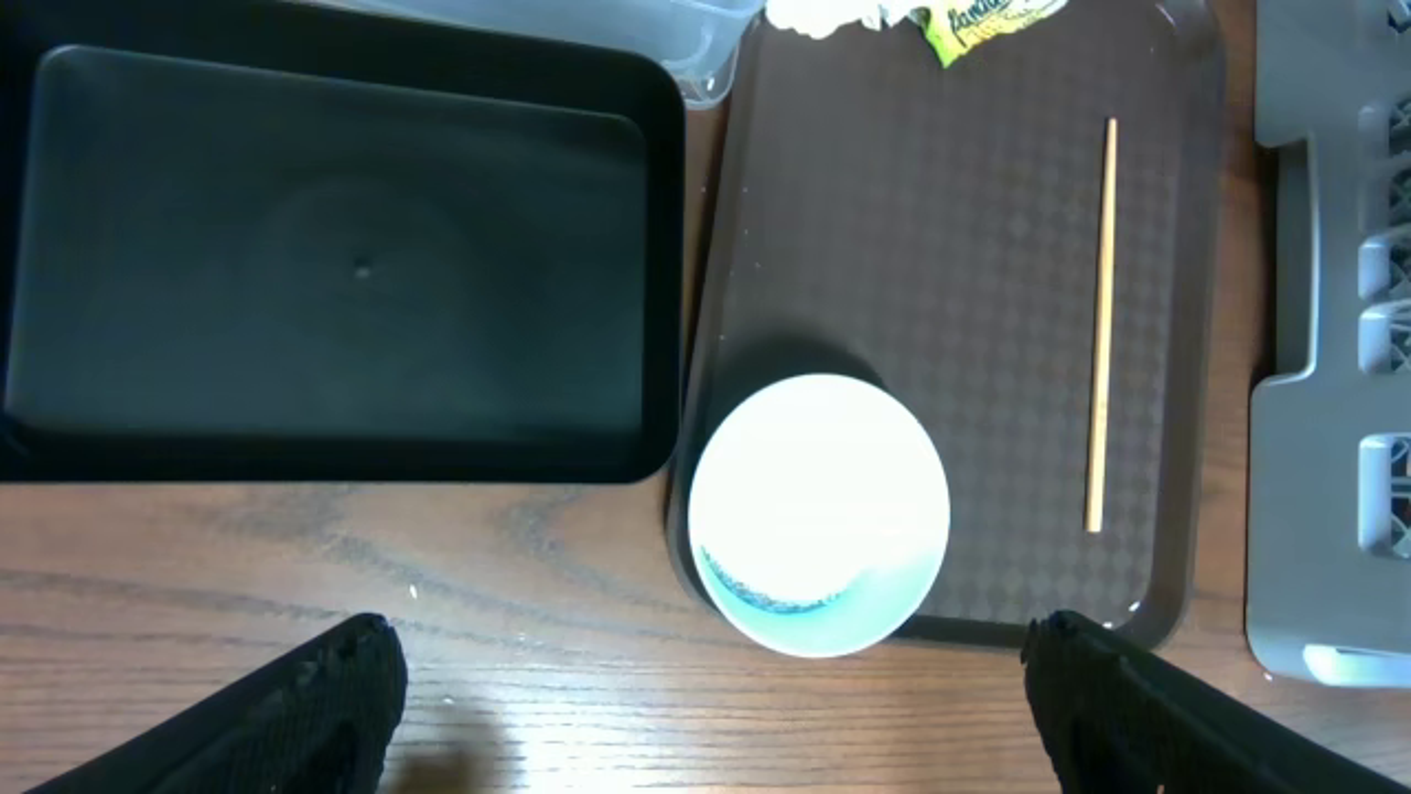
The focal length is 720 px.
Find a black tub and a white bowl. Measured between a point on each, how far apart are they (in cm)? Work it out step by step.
Black tub: at (340, 206), depth: about 30.8 cm
White bowl: at (821, 495), depth: about 34.3 cm
Difference across the image: about 24.9 cm
Depth difference = 34.3 - 30.8 = 3.5 cm
Distance = sqrt(difference across the image^2 + depth difference^2) = sqrt(24.9^2 + 3.5^2) = 25.1 cm
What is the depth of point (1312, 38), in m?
0.43
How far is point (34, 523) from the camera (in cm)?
27.2
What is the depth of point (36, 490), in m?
0.27
